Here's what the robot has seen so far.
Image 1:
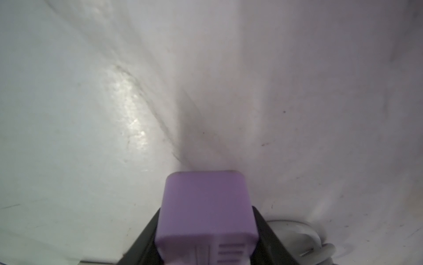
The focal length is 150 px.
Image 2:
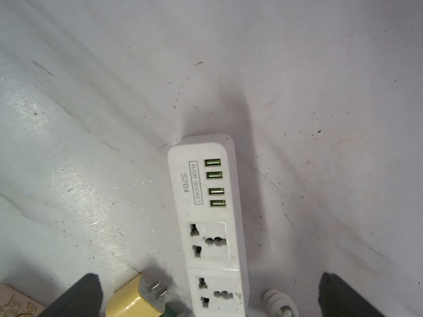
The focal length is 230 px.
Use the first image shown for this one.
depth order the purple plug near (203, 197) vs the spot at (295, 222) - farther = spot at (295, 222)
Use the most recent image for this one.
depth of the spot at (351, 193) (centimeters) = 24.9
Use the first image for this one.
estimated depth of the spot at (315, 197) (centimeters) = 9.3
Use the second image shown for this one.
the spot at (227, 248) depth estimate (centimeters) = 19.0
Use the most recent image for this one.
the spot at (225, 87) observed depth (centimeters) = 19.4
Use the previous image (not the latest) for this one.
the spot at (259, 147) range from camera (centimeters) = 7.1
